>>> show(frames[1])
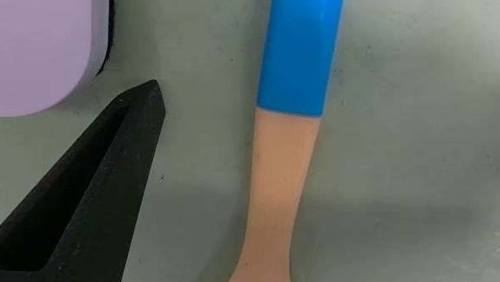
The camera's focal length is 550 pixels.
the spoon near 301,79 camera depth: 4.7 in
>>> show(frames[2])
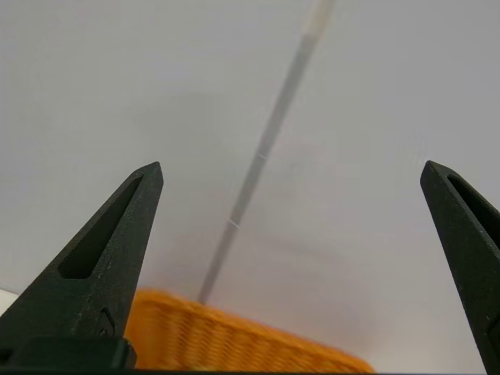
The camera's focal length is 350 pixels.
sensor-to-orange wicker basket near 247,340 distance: 14.7 in
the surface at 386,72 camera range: 9.3 in
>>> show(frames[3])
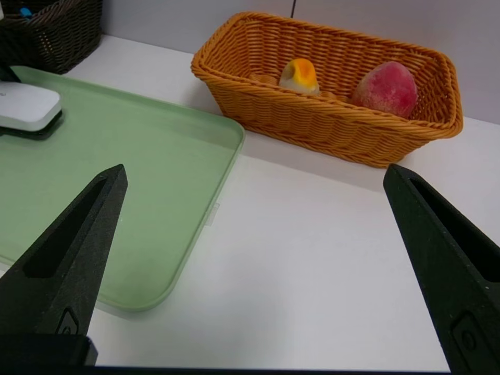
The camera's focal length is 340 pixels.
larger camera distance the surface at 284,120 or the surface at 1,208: the surface at 284,120
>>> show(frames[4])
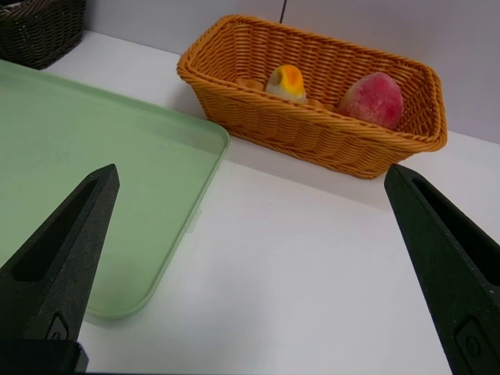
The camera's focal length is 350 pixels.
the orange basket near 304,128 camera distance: 15.1 in
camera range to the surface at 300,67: 20.0 in
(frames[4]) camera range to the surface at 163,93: 19.3 in
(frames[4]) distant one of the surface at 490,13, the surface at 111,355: the surface at 490,13
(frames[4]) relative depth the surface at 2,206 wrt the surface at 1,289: 9.8 in
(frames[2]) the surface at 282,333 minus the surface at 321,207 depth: 3.2 in
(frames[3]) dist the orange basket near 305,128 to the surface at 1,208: 13.2 in
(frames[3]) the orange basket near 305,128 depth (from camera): 15.8 in
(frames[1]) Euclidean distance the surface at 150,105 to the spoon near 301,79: 1.3 in
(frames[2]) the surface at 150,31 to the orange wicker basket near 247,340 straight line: 12.2 in
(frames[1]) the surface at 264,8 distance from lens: 5.1 in
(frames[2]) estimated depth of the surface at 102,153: 11.6 in
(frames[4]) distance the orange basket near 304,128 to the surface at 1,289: 13.7 in
